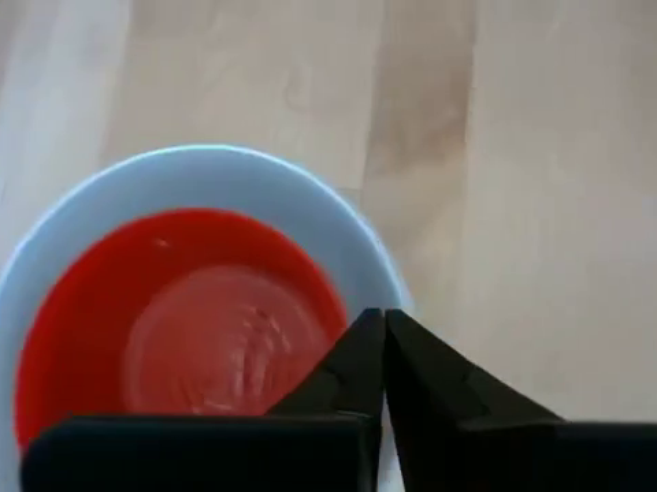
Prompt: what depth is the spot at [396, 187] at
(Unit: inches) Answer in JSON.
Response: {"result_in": 8.5}

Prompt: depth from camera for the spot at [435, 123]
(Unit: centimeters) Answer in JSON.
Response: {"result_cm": 21.8}

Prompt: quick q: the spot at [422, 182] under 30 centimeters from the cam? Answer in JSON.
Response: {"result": true}

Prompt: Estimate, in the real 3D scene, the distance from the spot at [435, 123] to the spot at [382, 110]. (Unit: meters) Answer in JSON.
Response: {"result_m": 0.028}

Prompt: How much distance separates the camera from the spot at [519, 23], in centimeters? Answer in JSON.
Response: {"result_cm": 22.2}

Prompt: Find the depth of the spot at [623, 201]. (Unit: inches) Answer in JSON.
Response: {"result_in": 7.8}

